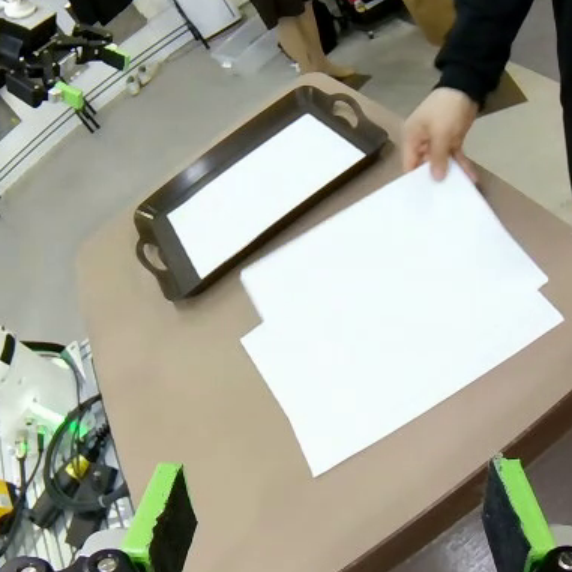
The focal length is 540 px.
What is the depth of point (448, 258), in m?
0.610
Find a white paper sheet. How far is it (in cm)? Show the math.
Position in the image: (307, 156)
Opposite edges: (183, 247), (335, 132)
Apparent span = sqrt((335 - 183)^2 + (247 - 132)^2) = 191 px
Actual span: about 30.0 cm
Depth = focal length * actual span / apparent span = 540 * 30.0 / 191 = 84.8 cm
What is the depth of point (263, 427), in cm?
58.6
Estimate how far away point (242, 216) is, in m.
0.802
